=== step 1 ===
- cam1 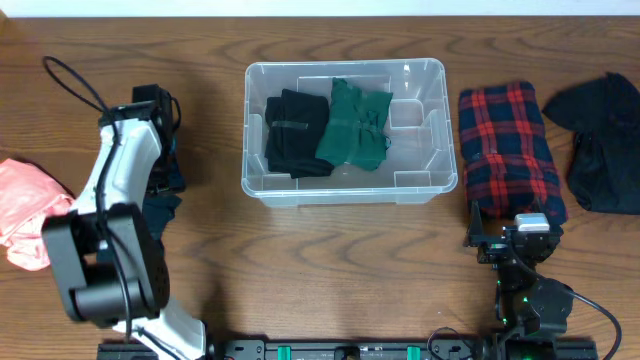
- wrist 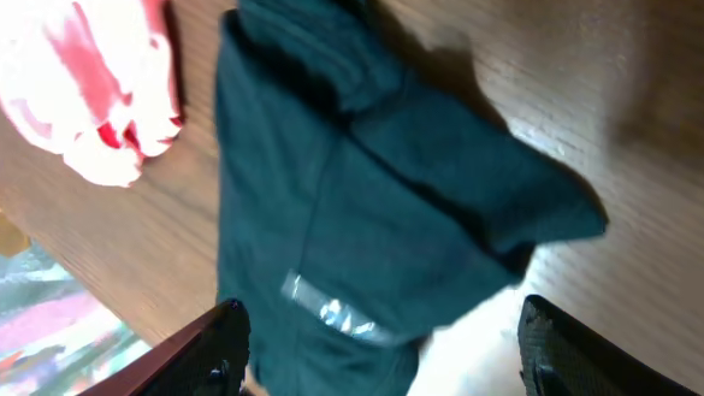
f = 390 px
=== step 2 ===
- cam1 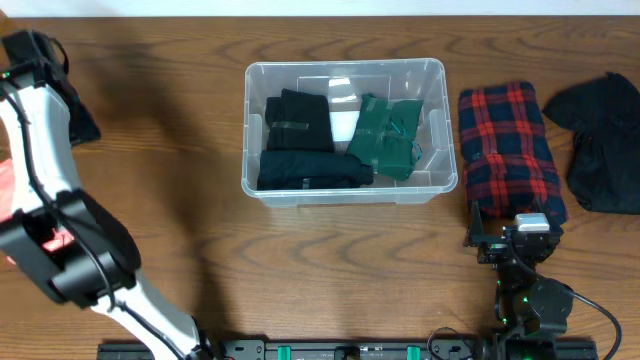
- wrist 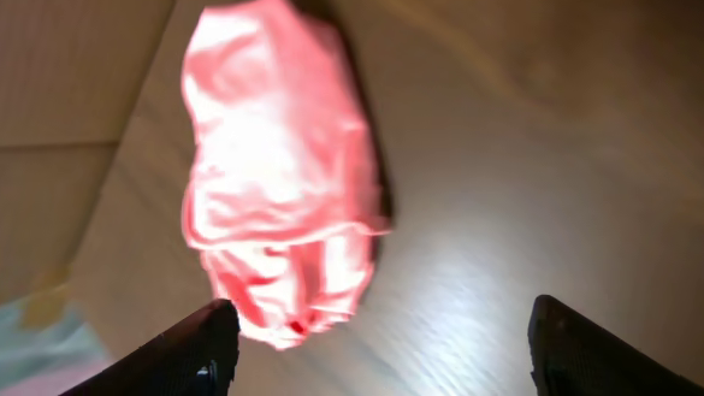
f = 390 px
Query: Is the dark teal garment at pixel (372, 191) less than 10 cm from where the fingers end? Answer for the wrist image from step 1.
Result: yes
